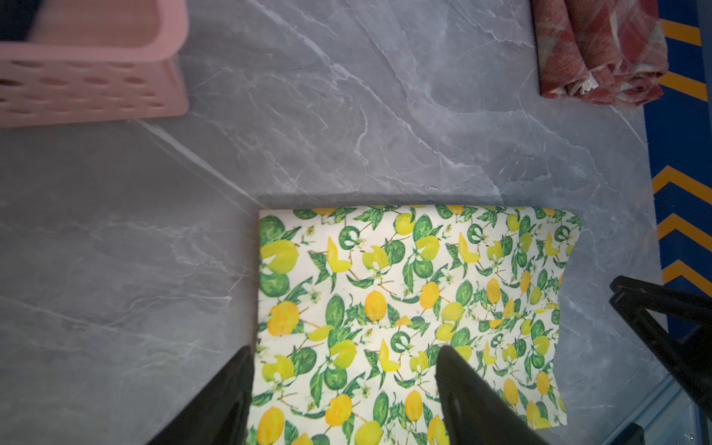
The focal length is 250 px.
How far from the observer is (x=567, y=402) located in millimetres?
335

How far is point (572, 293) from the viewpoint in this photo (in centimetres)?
34.1

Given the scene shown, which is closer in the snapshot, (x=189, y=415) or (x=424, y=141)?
(x=189, y=415)

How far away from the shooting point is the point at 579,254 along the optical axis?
0.346m

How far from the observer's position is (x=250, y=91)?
19.2 cm

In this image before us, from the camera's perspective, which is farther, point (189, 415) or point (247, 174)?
point (247, 174)

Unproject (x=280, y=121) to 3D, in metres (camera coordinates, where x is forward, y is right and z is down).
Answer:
(0.200, -0.054, -0.072)

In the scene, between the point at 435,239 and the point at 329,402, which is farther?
the point at 435,239

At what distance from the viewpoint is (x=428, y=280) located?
230 millimetres

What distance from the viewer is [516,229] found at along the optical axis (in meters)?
0.263

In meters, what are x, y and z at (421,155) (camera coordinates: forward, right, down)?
(0.250, 0.074, -0.058)

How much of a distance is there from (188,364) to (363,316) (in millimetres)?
130

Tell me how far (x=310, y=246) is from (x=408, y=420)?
17.9 centimetres

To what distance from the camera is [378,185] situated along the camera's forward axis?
0.232 metres

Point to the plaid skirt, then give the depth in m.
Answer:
(601, 50), 0.279 m

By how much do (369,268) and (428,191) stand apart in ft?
0.337

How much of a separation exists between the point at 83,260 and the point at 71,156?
0.061m

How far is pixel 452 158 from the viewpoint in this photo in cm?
26.5
